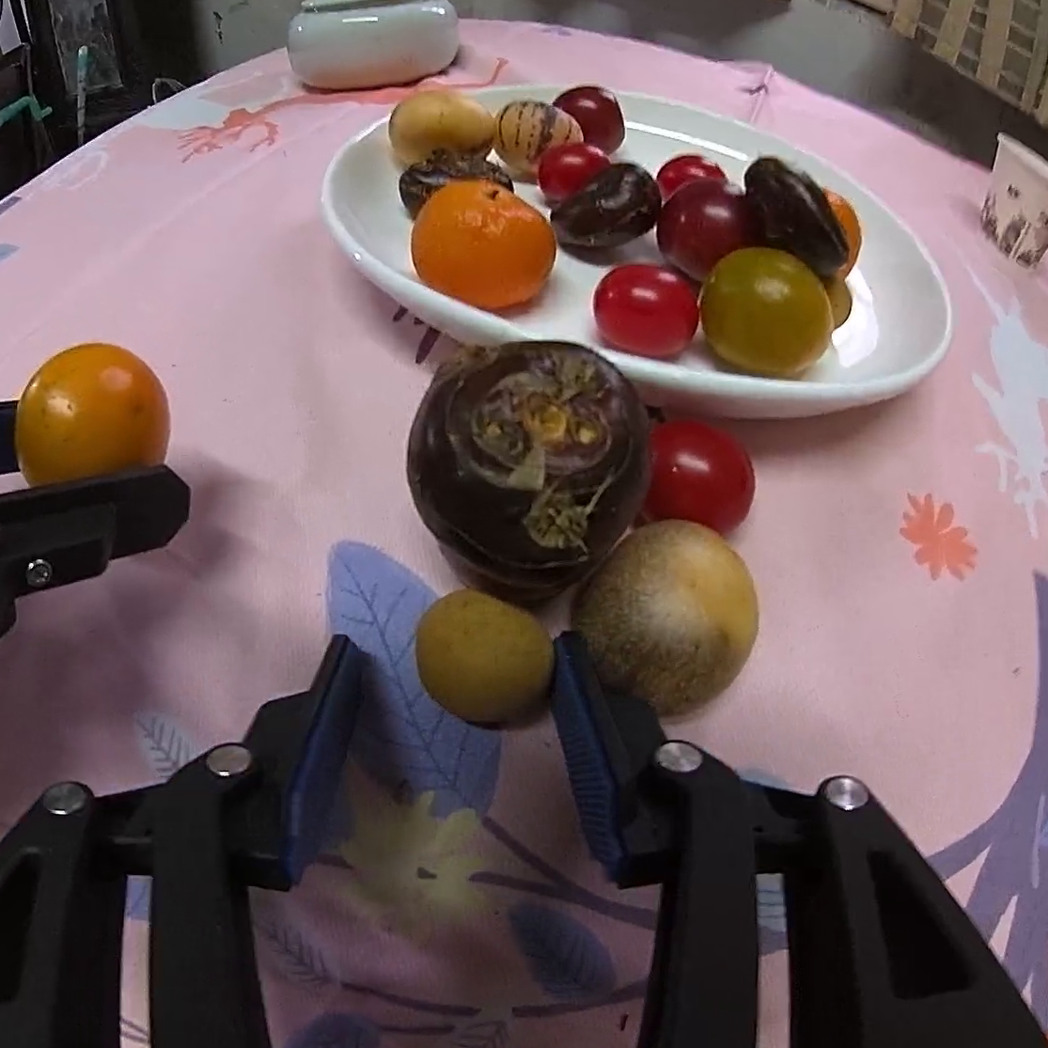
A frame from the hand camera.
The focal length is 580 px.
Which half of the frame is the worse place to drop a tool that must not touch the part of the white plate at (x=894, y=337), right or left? right
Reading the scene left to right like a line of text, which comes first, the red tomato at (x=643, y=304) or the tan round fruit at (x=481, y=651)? the tan round fruit
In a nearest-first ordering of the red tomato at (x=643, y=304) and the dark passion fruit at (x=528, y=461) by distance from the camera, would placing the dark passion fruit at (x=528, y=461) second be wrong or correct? wrong
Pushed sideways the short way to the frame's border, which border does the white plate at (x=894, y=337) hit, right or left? right
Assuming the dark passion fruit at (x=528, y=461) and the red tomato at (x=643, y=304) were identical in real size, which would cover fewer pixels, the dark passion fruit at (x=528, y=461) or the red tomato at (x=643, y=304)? the red tomato
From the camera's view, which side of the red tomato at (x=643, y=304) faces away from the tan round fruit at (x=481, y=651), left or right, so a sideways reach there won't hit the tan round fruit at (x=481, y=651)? right
